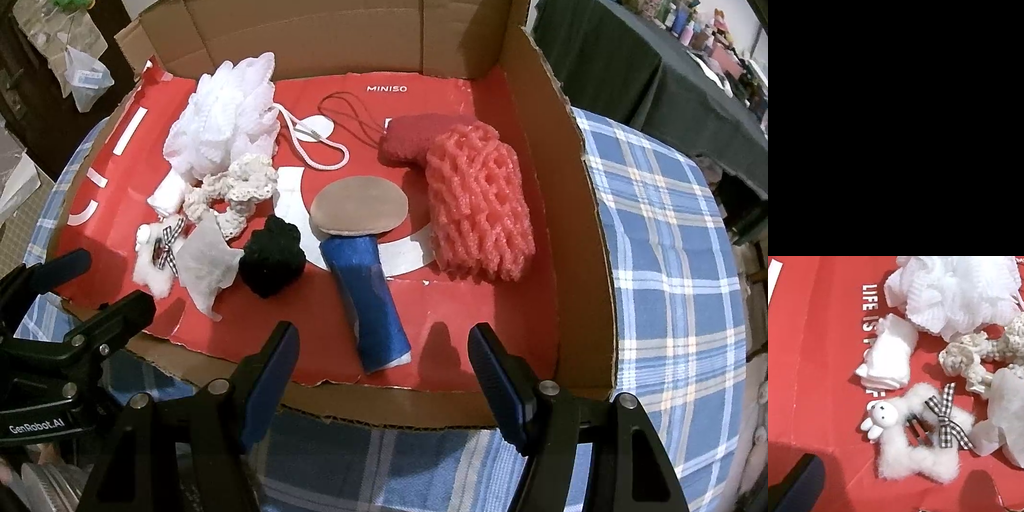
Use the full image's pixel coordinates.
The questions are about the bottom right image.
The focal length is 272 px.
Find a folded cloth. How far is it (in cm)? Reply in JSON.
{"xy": [889, 359], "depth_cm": 16.8}
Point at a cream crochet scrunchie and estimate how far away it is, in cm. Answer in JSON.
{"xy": [1002, 350], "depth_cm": 17.5}
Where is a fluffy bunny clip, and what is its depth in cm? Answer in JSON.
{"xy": [913, 439], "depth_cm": 15.2}
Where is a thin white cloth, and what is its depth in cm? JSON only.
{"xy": [1017, 421], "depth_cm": 14.5}
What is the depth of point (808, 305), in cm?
18.3
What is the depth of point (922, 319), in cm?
15.9
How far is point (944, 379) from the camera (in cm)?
18.2
